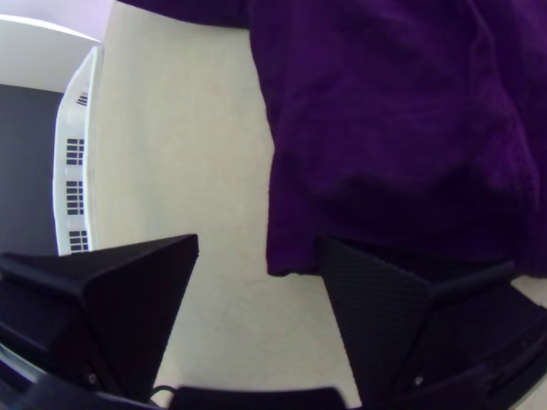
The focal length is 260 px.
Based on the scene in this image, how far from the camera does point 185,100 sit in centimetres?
19.9

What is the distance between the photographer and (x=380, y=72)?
0.360 feet

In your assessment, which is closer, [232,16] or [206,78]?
[232,16]

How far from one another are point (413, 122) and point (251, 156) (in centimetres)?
10.1

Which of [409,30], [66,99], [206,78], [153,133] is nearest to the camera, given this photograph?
[409,30]

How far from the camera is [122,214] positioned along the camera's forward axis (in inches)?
10.72

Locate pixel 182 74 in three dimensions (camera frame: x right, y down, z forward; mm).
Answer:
(-80, -115, 201)

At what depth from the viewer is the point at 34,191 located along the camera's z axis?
0.82m

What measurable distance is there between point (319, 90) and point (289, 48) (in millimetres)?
36

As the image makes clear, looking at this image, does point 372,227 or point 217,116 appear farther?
point 217,116

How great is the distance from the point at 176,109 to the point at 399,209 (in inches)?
7.60

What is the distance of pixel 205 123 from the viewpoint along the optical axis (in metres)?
0.19

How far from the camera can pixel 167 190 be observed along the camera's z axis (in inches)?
8.58

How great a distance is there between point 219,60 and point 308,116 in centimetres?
10.6

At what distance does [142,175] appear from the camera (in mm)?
241

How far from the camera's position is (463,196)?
0.09 m

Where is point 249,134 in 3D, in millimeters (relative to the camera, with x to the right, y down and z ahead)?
(-15, -46, 165)

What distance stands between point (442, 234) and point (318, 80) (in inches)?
3.83

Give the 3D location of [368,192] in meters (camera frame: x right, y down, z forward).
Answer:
(0.040, -0.005, 0.105)

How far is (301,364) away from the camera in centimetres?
15.7

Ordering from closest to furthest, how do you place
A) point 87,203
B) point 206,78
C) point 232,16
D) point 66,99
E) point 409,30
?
point 409,30 < point 232,16 < point 206,78 < point 87,203 < point 66,99

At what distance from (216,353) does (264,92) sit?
0.21 metres
